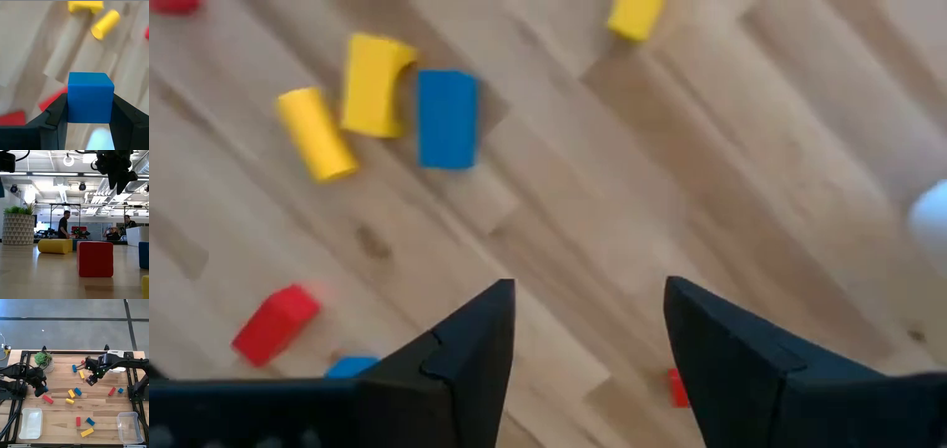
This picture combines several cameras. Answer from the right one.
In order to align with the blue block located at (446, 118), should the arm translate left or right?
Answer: It's left for the blue block located at (446, 118).
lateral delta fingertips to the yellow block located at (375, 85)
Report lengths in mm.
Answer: Just about 128 mm to the left.
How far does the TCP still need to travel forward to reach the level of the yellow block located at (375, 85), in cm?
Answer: That'd be 18.2 cm.
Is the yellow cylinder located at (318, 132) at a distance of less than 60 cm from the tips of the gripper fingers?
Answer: yes
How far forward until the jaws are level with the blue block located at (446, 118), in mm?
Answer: 167 mm along the approach axis.
